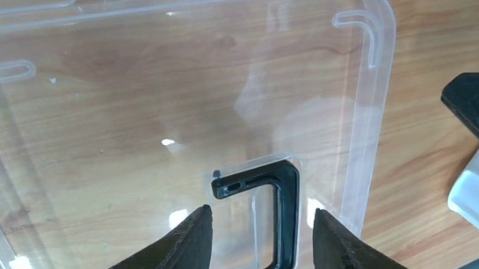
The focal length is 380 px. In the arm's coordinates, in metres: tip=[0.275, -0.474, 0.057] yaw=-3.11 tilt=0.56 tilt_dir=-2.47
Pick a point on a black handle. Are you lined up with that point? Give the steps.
Black handle: pixel (277, 173)
Where the gripper would land: (230, 177)
Offset right in the picture ≈ 0.022 m
Offset up in the picture ≈ -0.002 m
Picture right, in the arm's axes = (cos(yaw), sin(yaw)) = (cos(-3.11), sin(-3.11)) = (-1.000, -0.032)
Picture up, in the arm's axes = (-sin(yaw), cos(yaw)) = (0.032, -1.000)
Move = offset right × picture right + offset up × picture up = 0.022 × (-1.000, -0.032) + (-0.002) × (0.032, -1.000) = (-0.022, 0.001) m
Goal = tip + move = (0.275, -0.474) + (-0.022, 0.001) = (0.253, -0.473) m
Length of the move = √((-0.022)² + 0.001²) = 0.022 m
Lined up (within 0.02 m)? 0.022 ≥ 0.02, so no
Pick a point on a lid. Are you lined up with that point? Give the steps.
Lid: pixel (155, 94)
Where the gripper would land: (230, 177)
Offset right in the picture ≈ -0.026 m
Offset up in the picture ≈ 0.040 m
Picture right, in the arm's axes = (cos(yaw), sin(yaw)) = (cos(-3.11), sin(-3.11)) = (-1.000, -0.032)
Picture up, in the arm's axes = (-sin(yaw), cos(yaw)) = (0.032, -1.000)
Move = offset right × picture right + offset up × picture up = -0.026 × (-1.000, -0.032) + 0.040 × (0.032, -1.000) = (0.027, -0.039) m
Goal = tip + move = (0.275, -0.474) + (0.027, -0.039) = (0.302, -0.513) m
Length of the move = √(0.027² + (-0.039)²) = 0.047 m
Lined up (within 0.02 m)? 0.047 ≥ 0.02, so no
